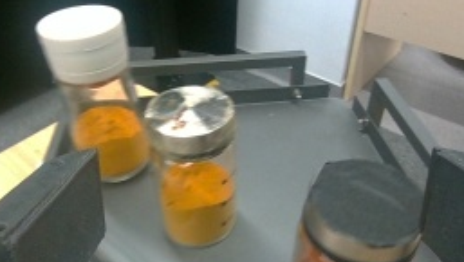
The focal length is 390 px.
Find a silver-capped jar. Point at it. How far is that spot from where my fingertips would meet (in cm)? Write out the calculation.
Where the fingertips would meet: pixel (260, 164), depth ≈ 11.2 cm
Silver-capped jar: pixel (190, 112), depth ≈ 24.8 cm
Ahead = object depth − fingertip depth = 24.8 − 11.2 = 13.6 cm
Right of the fingertips ≈ -3.3 cm
Down from the fingertips ≈ -2.4 cm
Straight-line distance = √(ahead² + right² + down²) = √(13.6² + (-3.3)² + (-2.4)²) = 14.2 cm
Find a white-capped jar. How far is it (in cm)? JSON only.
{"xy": [82, 31], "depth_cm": 24.8}
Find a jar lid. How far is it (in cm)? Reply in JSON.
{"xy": [363, 205], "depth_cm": 19.9}
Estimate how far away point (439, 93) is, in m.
1.838
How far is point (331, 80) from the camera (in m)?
1.850
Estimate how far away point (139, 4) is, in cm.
175.3
